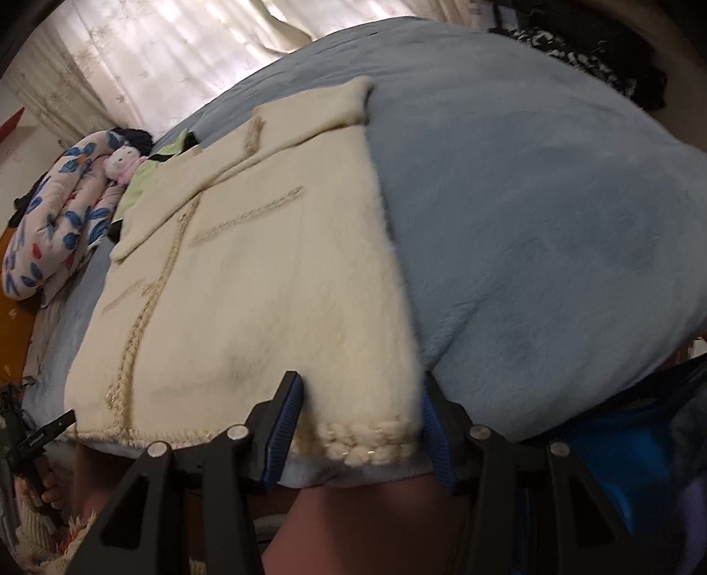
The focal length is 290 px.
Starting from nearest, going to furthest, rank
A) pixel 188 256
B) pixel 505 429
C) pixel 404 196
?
pixel 505 429 < pixel 404 196 < pixel 188 256

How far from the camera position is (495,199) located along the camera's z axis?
0.17m

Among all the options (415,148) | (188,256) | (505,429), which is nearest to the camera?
(505,429)

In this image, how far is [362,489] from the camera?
105mm

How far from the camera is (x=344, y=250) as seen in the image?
17.2cm

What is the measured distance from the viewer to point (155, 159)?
2.107ft

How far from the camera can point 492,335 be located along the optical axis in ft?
0.39

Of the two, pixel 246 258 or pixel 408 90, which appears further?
pixel 408 90

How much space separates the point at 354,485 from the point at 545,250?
15.4cm

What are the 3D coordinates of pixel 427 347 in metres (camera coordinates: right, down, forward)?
(0.035, 0.028, 0.129)

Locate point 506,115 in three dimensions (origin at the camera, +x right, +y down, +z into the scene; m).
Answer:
(0.155, -0.179, 0.222)

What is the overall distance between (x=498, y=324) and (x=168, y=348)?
22.6 cm

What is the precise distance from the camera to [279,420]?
0.08 meters

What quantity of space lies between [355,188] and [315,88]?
43.0cm

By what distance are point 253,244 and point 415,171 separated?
14.6cm

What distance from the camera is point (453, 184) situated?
0.19m

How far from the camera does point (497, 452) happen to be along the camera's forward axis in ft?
0.20

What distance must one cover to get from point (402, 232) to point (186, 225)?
0.987 ft

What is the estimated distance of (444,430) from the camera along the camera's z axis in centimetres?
7.6

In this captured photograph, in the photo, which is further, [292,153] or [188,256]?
[292,153]

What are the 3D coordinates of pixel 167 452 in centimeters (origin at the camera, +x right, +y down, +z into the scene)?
(-5.5, 4.7, 6.0)

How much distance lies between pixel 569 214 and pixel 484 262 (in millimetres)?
70

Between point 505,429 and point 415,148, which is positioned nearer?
point 505,429
